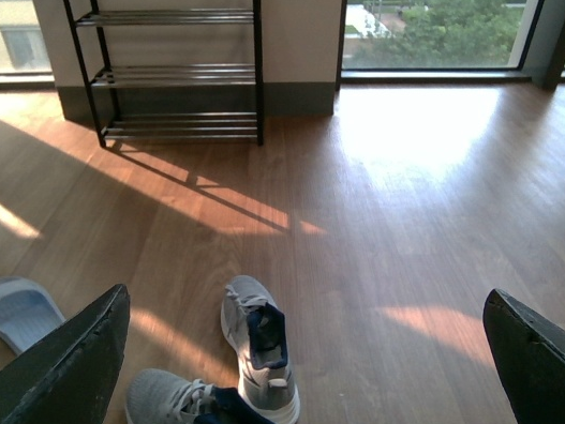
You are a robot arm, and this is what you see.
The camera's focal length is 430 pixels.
Any idea how far the spot at (272, 211) is from the spot at (366, 289)?
[a] 7.3 cm [b] 14.7 cm [c] 3.6 cm [d] 29.8 cm
[d] 29.8 cm

which one closer to camera, the spot at (366, 289) or the spot at (466, 32)?
[a] the spot at (466, 32) [b] the spot at (366, 289)
[b] the spot at (366, 289)

Answer this for the image: the spot at (320, 233) closer to the camera than the spot at (464, 289)?
[a] No [b] Yes
[a] No

6 cm: is the spot at (550, 415) farther than that from the camera?
[a] No [b] Yes
[b] Yes

Is the camera closer to the spot at (90, 149) than to the spot at (272, 211)?
[a] Yes [b] No
[b] No

